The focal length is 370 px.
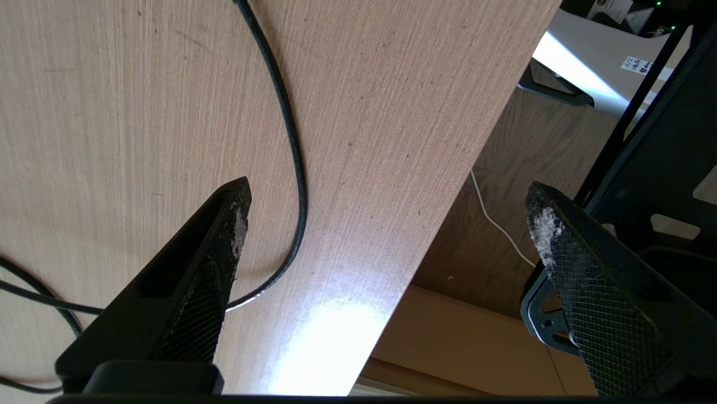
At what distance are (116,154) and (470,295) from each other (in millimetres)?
1363

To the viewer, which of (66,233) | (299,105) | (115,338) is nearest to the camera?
(115,338)

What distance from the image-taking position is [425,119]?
21.8 centimetres

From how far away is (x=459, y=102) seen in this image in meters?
0.209

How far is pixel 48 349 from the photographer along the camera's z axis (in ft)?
1.318

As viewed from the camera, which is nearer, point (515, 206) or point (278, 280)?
point (278, 280)

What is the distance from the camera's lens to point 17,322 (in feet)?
1.259

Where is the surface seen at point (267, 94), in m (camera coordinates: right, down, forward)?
(-0.057, -0.070, 0.225)

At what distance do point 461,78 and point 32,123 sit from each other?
0.969 feet

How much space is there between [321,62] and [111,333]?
18.2cm

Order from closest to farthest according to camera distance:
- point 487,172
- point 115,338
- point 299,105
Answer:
point 115,338, point 299,105, point 487,172

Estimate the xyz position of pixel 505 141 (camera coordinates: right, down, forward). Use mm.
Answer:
(420, -193, 1063)

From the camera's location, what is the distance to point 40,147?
10.55 inches

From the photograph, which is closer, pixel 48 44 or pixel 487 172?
pixel 48 44

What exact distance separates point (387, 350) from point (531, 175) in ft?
2.292

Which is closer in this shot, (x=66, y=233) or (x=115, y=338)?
(x=115, y=338)

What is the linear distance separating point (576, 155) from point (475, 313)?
0.651 m

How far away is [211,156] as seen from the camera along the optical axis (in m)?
0.252

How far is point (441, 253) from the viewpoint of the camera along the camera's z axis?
132.3cm

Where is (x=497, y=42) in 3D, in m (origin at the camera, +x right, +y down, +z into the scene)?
(0.072, -0.087, 0.192)

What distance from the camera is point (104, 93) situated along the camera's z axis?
24.0cm

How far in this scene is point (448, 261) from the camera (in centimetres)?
134.4

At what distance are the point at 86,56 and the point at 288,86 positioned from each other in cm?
13.2
